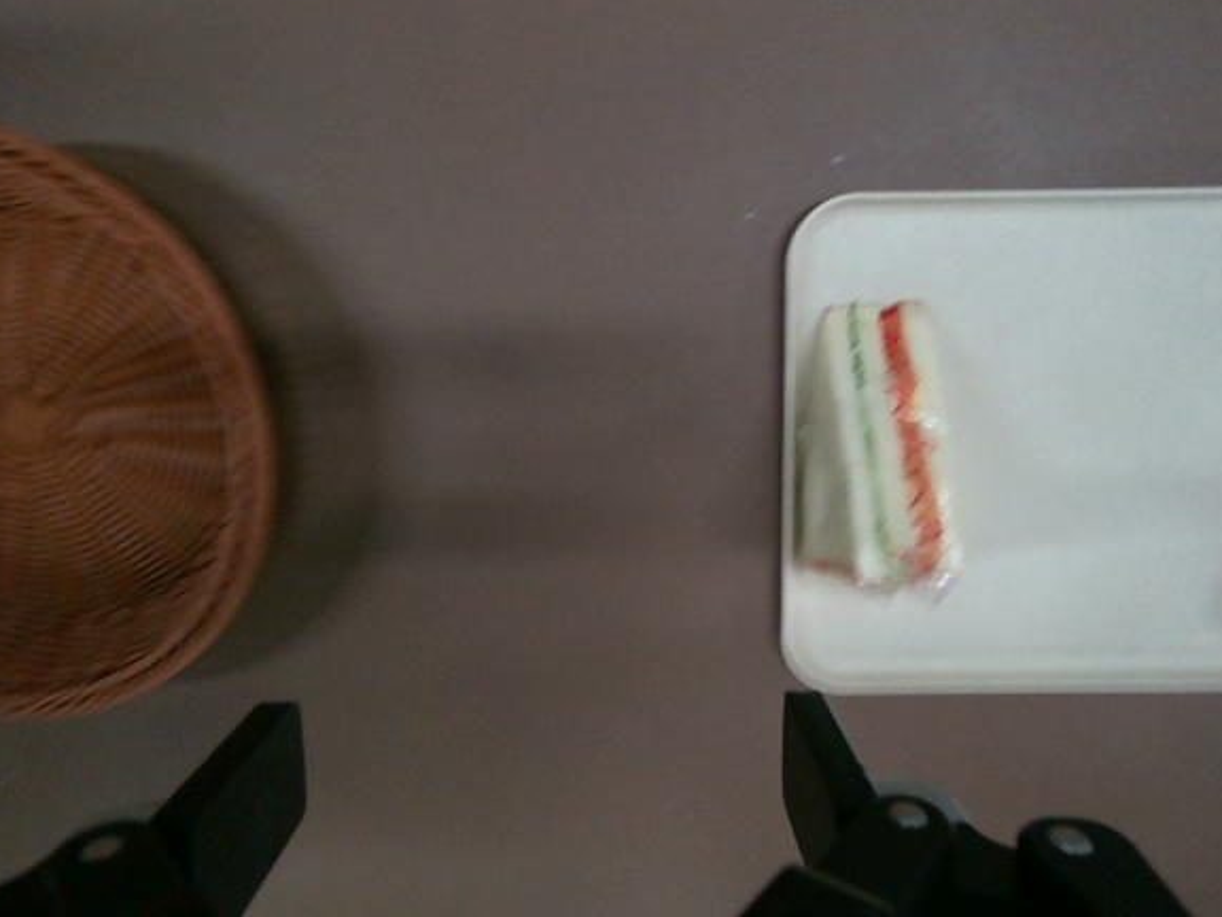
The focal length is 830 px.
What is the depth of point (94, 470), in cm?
43.7
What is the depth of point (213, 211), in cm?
42.2
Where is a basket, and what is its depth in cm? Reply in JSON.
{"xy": [130, 470], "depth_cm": 43.6}
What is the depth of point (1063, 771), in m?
0.47
